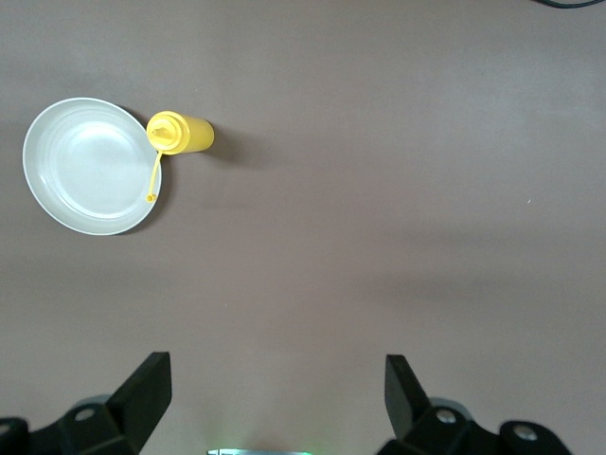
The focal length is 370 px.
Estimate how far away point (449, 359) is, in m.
0.628
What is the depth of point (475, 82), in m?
0.525
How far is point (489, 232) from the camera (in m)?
0.576
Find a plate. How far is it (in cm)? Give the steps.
Pixel: (89, 155)
Edge pixels: (86, 233), (92, 98)
Apparent span = sqrt((92 - 86)^2 + (233 - 98)^2) = 135 px
Physical span: about 19.7 cm
Distance = focal length * physical span / apparent span = 370 * 19.7 / 135 = 54.0 cm
